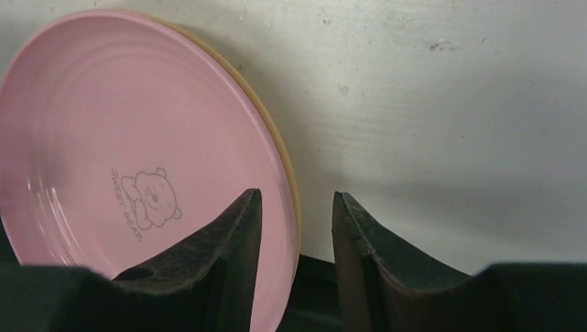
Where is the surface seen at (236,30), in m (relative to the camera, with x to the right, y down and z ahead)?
(-0.028, -0.068, 0.201)

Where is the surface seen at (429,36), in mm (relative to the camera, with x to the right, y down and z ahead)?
(59, -57, 172)

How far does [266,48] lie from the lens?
19.9 centimetres

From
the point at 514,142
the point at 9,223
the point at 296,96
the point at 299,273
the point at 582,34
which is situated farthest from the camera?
the point at 9,223

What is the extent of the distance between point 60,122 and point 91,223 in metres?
0.06

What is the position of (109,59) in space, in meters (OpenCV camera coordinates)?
(-0.096, -0.056, 0.210)

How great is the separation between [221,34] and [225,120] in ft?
0.15

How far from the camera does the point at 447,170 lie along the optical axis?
0.19m

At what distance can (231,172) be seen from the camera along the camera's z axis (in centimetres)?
20.5

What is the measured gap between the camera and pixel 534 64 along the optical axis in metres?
0.16

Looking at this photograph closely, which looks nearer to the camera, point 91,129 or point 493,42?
point 493,42

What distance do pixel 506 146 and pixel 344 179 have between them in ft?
0.25

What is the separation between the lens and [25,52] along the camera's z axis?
0.693 feet

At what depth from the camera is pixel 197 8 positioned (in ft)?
0.67

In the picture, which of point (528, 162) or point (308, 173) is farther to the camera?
point (308, 173)

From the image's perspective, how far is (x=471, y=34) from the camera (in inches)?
6.55

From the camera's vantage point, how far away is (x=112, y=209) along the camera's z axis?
247 millimetres

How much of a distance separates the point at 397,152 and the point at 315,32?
6.9 cm

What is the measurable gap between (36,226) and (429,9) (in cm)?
26.1

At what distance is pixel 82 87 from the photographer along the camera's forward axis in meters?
0.22

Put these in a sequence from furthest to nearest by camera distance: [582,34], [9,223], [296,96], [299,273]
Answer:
[9,223] → [299,273] → [296,96] → [582,34]

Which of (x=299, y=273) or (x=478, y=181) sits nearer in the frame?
(x=478, y=181)

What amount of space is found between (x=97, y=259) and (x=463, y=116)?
0.755 ft
